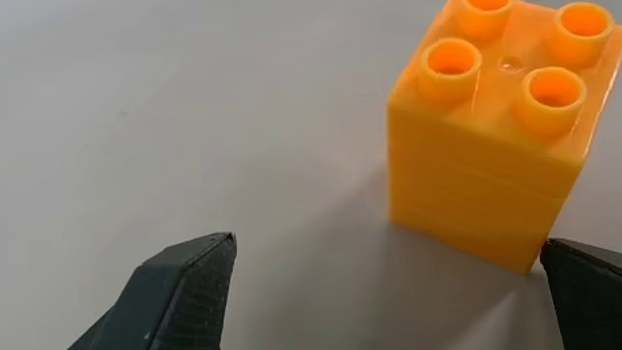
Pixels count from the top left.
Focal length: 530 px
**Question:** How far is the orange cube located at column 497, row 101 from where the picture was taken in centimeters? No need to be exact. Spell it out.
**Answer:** Nine centimetres.

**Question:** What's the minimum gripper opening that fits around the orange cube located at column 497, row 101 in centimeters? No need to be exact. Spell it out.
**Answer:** Three centimetres.

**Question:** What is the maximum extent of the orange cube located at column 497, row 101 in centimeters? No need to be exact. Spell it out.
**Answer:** Five centimetres.

